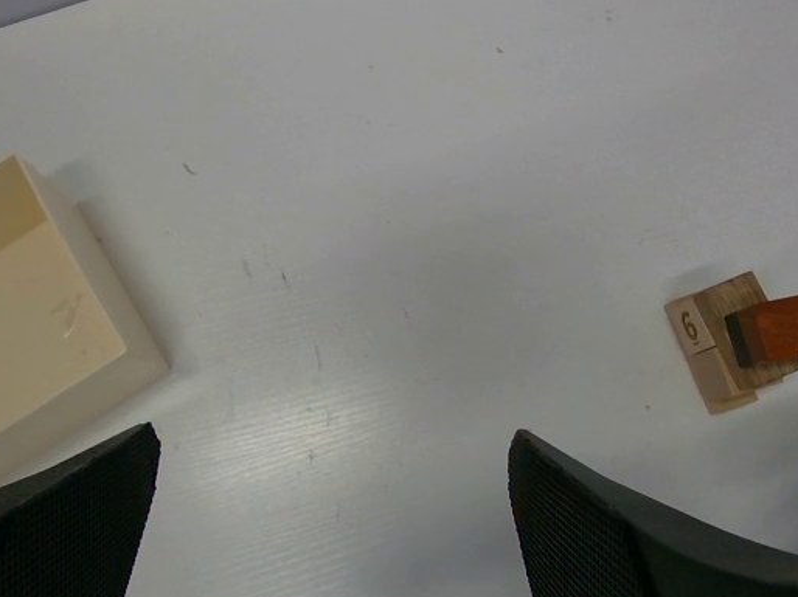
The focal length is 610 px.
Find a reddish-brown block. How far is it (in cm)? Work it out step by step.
Position in the image: (775, 329)
Endpoints: (766, 303), (784, 361)
Size in pixels = sqrt((784 - 766)**2 + (361 - 303)**2) = 61 px
Physical size ~ 3.0 cm
Distance = focal length * physical size / size in pixels = 610 * 3.0 / 61 = 30.0 cm
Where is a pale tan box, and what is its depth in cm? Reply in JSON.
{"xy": [5, 335], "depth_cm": 41.9}
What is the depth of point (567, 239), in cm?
40.4
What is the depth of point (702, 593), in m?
0.065
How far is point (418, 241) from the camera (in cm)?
41.2
